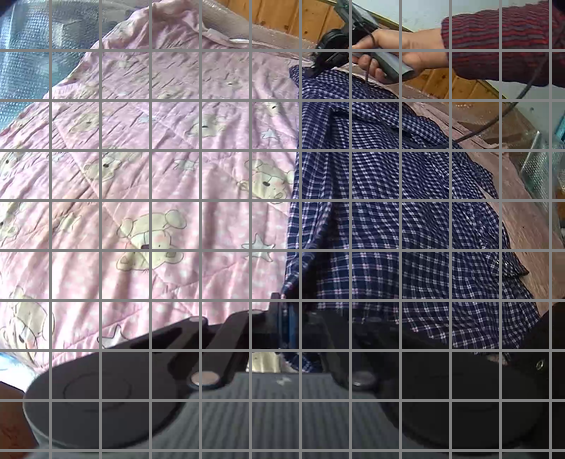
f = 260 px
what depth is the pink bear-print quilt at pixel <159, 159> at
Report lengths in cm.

24.4 centimeters

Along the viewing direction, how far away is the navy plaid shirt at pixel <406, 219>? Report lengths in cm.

24.5 centimeters

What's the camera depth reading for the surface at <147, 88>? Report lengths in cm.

34.1 centimeters

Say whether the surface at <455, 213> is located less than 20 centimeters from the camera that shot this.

no

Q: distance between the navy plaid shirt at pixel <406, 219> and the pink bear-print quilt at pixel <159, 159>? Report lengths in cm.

25.9 centimeters

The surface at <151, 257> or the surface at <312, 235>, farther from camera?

the surface at <312, 235>

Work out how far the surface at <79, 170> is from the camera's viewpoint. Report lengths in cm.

20.9 centimeters

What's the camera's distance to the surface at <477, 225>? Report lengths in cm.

30.7 centimeters

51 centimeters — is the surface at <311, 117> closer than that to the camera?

yes

